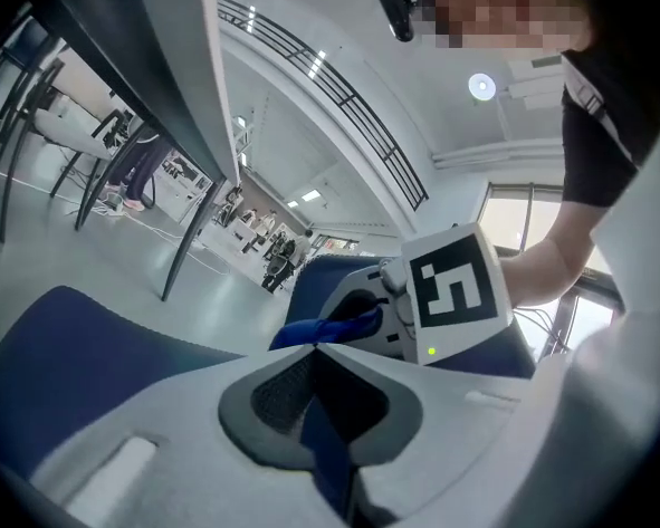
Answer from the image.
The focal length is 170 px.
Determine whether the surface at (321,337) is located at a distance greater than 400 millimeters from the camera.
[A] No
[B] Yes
[A] No

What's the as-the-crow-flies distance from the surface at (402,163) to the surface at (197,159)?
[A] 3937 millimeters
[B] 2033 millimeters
[A] 3937 millimeters

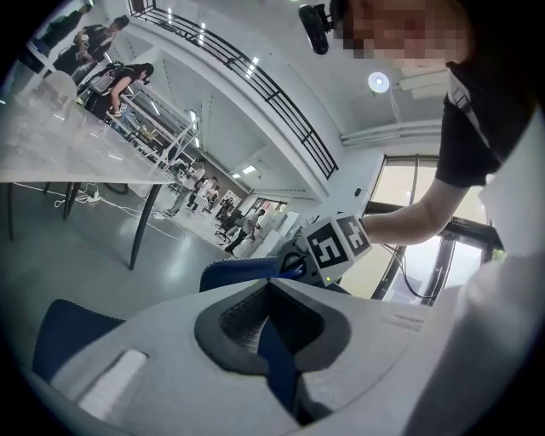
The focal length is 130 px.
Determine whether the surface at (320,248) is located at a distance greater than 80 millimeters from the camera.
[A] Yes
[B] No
[A] Yes

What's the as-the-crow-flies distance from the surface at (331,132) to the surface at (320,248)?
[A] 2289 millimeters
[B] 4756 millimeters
[B] 4756 millimeters

